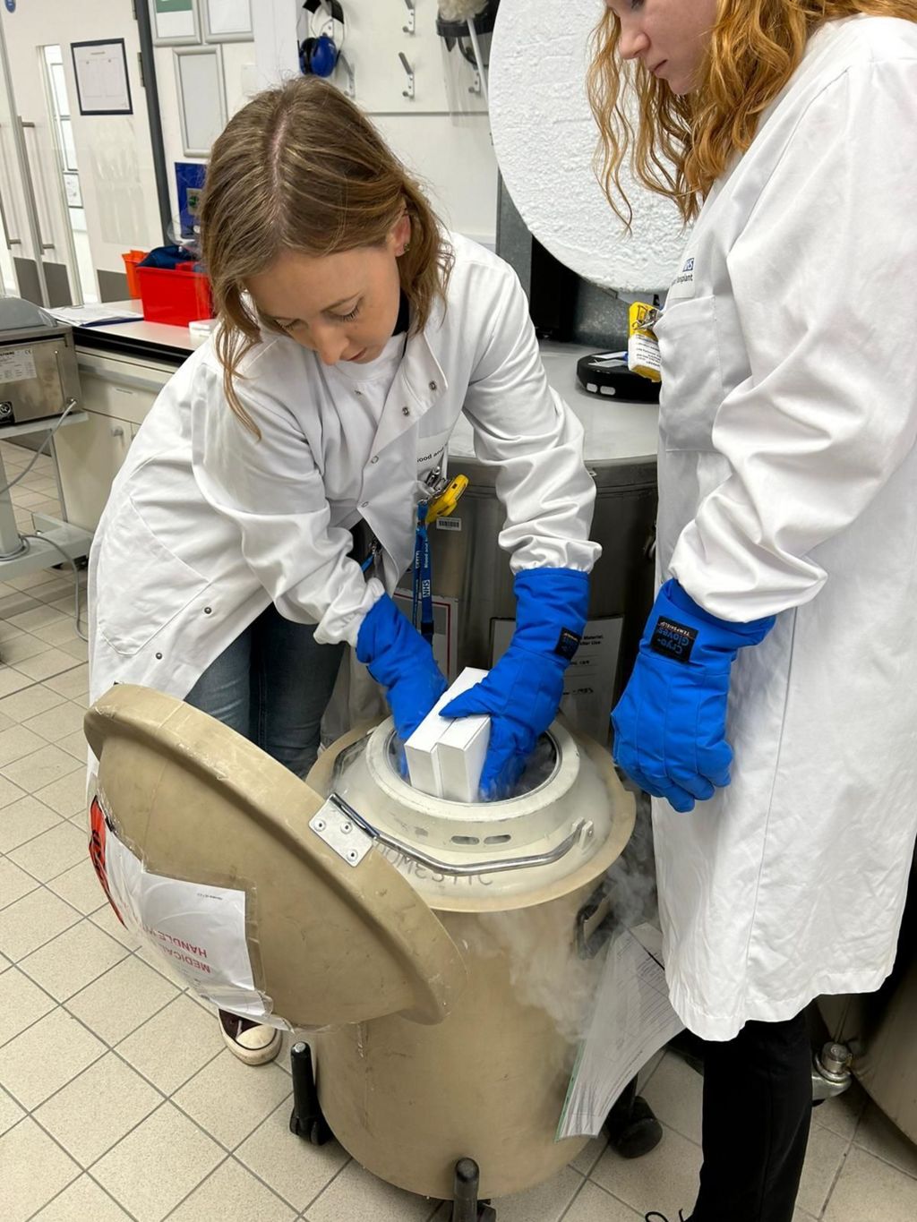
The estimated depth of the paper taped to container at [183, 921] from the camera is 1.3 metres.
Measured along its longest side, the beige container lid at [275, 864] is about 0.5 metres.
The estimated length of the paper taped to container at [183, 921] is 0.3 metres.
